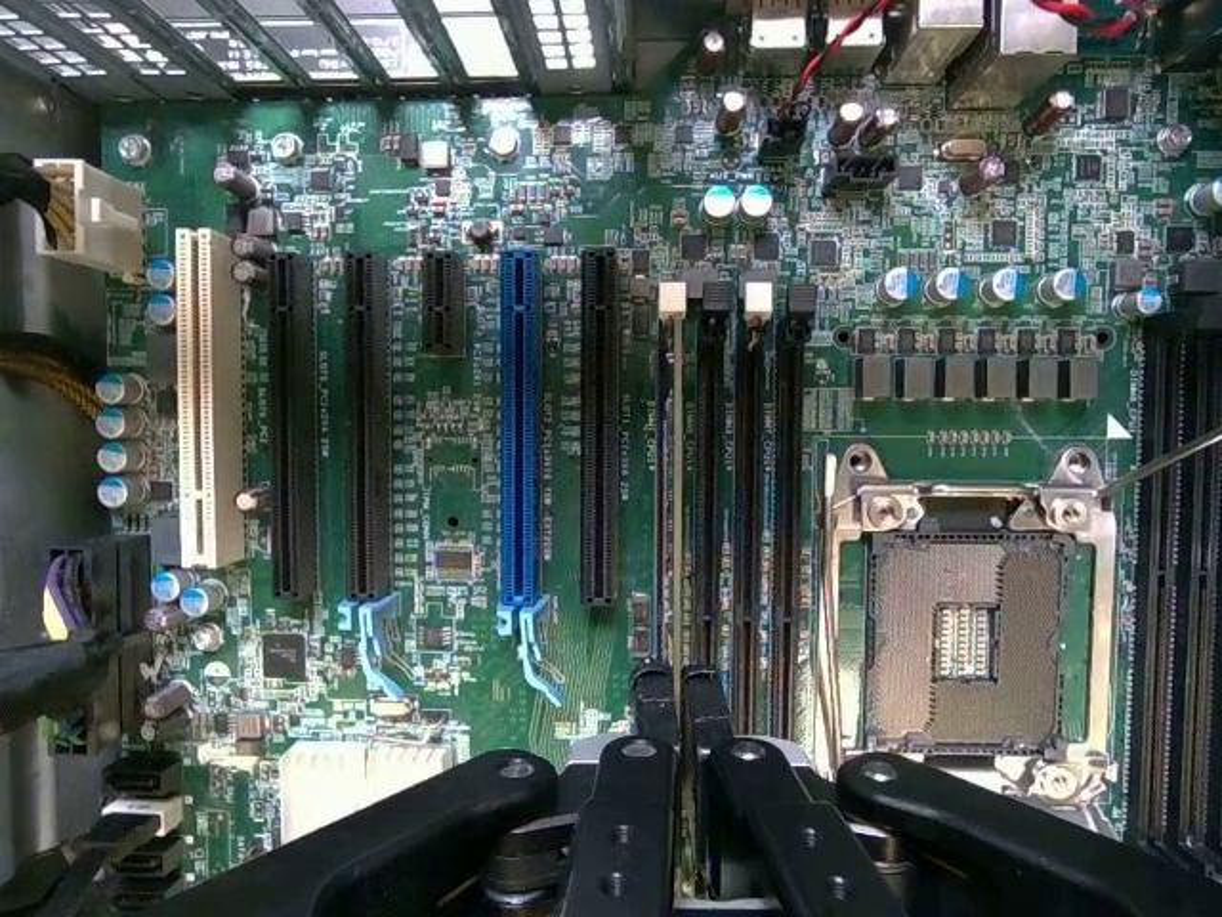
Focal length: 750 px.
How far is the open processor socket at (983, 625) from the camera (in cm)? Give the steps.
Actual size ≈ 7.7 cm
Opposite edges: (820, 624), (1114, 626)
Size in the image = √((1114 - 820)² + (626 - 624)²) = 294 px
Distance = focal length · actual size / size in the image = 750 · 7.7 / 294 = 19.6 cm
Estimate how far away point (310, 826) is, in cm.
20.0
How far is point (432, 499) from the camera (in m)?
0.201
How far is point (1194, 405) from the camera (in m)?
0.187
